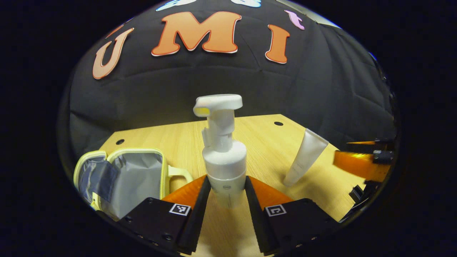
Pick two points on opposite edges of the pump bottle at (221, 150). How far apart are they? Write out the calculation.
Actual span ≈ 4.4 cm
Opposite edges: (202, 152), (246, 148)
Span in the image = sqrt((246 - 202)^2 + (152 - 148)^2) = 44 px
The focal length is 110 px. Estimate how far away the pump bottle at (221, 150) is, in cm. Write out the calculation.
Distance = focal length * actual span / span in the image = 110 * 4.4 / 44 = 11.0 cm
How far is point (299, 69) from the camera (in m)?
0.556
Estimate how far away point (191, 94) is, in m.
0.508
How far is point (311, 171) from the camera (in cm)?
28.0
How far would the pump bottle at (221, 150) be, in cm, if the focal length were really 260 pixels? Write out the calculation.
Distance = focal length * actual span / span in the image = 260 * 4.4 / 44 = 26.0 cm
